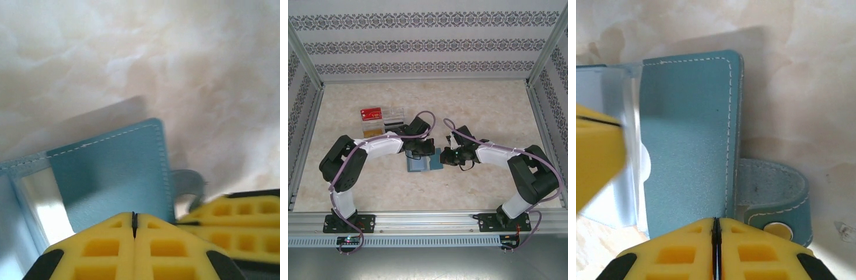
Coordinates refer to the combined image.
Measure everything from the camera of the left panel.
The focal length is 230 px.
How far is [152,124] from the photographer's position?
12.5cm

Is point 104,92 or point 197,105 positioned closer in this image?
point 104,92

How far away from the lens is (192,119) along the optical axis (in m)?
0.15

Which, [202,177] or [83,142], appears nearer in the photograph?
[83,142]

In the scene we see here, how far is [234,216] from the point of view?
12.0 cm

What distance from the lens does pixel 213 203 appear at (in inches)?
5.35

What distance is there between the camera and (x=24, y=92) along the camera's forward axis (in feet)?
0.32

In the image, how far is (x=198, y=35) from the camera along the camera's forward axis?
14.2cm

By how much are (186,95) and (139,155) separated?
0.05 metres

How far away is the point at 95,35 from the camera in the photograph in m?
0.11

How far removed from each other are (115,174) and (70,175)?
0.89 inches

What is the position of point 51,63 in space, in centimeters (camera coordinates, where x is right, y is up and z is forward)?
(-3.9, 3.3, 9.9)

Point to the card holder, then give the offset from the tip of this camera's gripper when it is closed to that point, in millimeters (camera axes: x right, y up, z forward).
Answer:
[111,175], offset (-13, 17, 24)

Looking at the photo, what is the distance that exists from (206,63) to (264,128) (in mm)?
93

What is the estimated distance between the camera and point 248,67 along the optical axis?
0.17m

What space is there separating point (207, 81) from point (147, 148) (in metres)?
0.07

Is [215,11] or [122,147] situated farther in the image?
[215,11]

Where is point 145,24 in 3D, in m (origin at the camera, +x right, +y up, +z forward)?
(0.003, 0.061, 0.121)
